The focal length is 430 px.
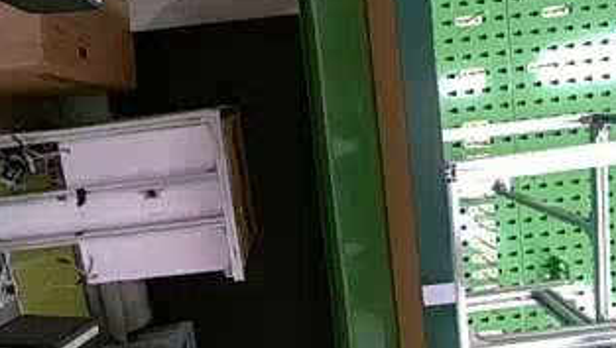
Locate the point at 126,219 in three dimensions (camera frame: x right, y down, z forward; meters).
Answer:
(-0.379, 0.095, 0.886)

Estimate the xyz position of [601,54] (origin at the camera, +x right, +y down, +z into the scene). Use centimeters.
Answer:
(84.8, -34.8, 122.0)

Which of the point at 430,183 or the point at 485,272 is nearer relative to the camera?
the point at 430,183

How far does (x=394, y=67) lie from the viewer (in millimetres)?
427

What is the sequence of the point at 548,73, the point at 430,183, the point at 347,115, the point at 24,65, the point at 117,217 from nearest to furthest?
the point at 430,183 → the point at 347,115 → the point at 24,65 → the point at 117,217 → the point at 548,73

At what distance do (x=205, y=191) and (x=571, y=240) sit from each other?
1.106 m

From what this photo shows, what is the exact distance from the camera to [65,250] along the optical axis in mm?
892

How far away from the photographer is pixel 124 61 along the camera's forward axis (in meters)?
1.052

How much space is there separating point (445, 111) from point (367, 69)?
0.826 meters

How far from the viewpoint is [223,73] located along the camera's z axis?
1.238 metres

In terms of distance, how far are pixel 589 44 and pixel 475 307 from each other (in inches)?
40.42

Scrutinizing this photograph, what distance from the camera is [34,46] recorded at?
0.682 metres

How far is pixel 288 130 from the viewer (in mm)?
1260

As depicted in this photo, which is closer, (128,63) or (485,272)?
(128,63)

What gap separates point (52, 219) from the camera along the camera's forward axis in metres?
0.874

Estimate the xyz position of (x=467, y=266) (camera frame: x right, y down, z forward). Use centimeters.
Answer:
(48.3, 27.9, 129.7)

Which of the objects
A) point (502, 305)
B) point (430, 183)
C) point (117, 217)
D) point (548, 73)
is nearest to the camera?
point (430, 183)

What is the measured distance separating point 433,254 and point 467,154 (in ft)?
3.133

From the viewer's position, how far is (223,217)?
0.895 metres

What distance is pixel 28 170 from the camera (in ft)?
2.971

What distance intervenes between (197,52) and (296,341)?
0.946m

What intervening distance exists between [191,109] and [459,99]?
783 millimetres

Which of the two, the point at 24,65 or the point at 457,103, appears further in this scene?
the point at 457,103
